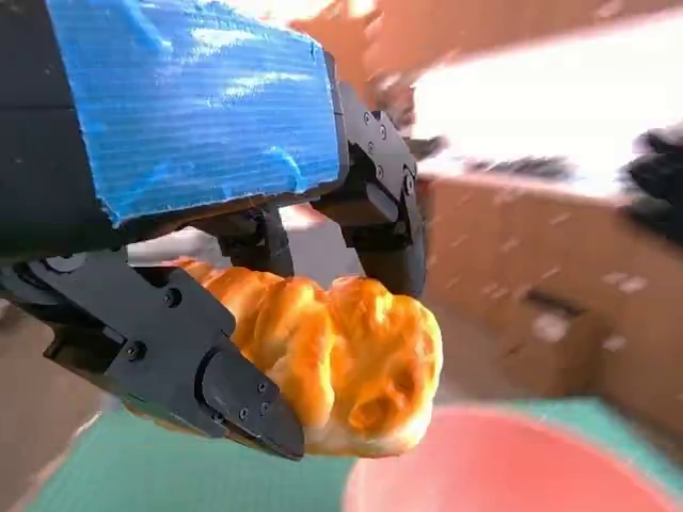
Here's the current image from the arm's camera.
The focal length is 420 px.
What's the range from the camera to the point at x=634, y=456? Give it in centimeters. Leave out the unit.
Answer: 42.2
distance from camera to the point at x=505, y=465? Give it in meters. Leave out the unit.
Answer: 0.312
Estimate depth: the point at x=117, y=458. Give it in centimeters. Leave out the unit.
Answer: 38.9
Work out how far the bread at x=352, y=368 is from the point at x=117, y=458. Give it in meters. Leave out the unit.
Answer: 0.363
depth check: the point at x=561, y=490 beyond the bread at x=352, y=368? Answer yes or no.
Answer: Yes.
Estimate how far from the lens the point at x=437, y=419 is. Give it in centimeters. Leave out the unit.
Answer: 32.0
